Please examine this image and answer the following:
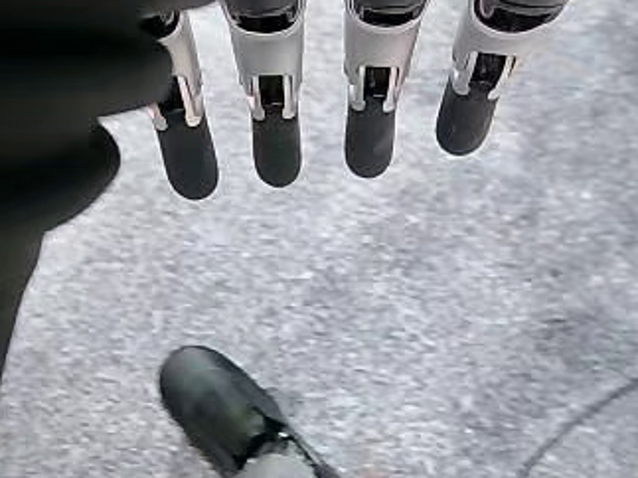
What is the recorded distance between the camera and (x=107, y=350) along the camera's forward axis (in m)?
0.532

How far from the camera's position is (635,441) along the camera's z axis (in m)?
0.571

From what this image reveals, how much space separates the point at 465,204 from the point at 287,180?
466 millimetres

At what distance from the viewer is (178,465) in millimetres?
507

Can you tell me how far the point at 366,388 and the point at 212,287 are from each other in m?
0.168

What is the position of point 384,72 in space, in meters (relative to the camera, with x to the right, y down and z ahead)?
(0.017, -0.043, 0.169)

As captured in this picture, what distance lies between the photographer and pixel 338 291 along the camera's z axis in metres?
0.584

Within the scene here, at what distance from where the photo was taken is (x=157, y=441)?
511mm

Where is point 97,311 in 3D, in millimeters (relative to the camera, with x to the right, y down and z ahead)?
(-195, 64, 543)

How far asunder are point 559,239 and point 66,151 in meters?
0.636

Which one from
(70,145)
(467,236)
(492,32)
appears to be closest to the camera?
(70,145)

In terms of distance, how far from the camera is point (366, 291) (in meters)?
0.588

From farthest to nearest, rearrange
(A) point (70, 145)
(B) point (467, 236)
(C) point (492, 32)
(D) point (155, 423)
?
(B) point (467, 236)
(D) point (155, 423)
(C) point (492, 32)
(A) point (70, 145)

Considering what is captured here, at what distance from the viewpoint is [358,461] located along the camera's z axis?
1.736 ft

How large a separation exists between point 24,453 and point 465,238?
17.45 inches

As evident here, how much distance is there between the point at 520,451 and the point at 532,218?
23.3cm

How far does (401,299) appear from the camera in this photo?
1.935ft

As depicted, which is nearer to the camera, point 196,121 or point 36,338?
point 196,121

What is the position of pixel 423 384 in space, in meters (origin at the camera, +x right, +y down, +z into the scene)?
(0.097, 0.135, 0.563)

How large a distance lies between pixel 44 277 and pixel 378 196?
320 millimetres

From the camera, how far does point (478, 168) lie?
65.3 centimetres

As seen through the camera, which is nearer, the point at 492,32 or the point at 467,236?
the point at 492,32

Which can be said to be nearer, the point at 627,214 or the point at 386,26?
the point at 386,26
